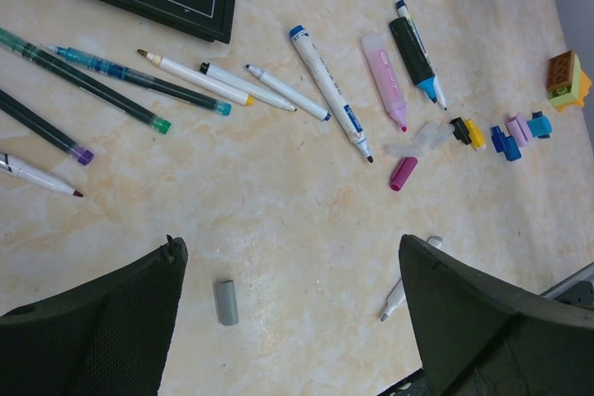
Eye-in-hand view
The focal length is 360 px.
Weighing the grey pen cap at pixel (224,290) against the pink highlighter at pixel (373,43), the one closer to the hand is the grey pen cap.
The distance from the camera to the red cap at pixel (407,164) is 36.1cm.
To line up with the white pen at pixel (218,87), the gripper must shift left.
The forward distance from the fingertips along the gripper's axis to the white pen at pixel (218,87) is 15.8cm.
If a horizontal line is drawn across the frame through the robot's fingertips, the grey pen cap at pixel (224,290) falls below it.
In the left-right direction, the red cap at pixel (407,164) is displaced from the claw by 11.3cm to the right.
